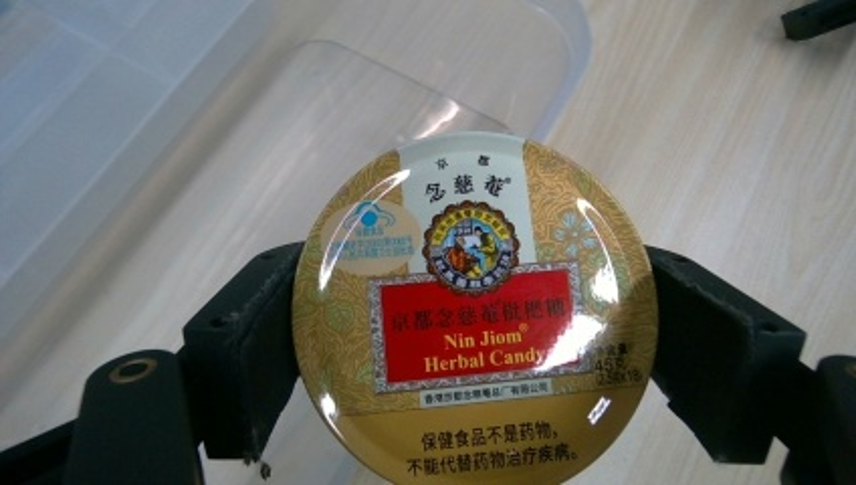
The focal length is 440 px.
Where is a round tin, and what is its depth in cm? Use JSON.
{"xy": [477, 300], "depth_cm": 8.0}
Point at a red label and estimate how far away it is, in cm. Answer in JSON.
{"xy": [455, 336], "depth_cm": 7.9}
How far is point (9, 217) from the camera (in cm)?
26.1
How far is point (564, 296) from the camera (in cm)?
8.1
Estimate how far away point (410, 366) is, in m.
0.079
